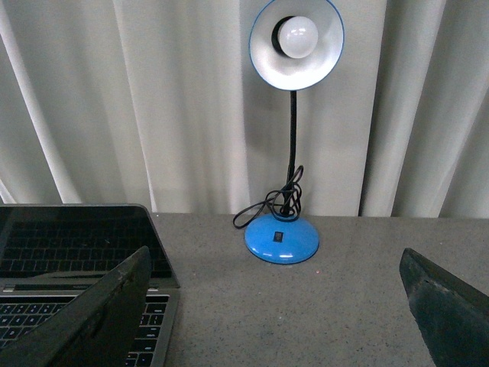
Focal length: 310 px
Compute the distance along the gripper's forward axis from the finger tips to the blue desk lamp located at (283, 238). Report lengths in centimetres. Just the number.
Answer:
34.0
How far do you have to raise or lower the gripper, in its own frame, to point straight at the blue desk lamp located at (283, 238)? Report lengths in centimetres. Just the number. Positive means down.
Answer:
27.3
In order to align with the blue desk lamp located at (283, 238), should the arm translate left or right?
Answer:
right
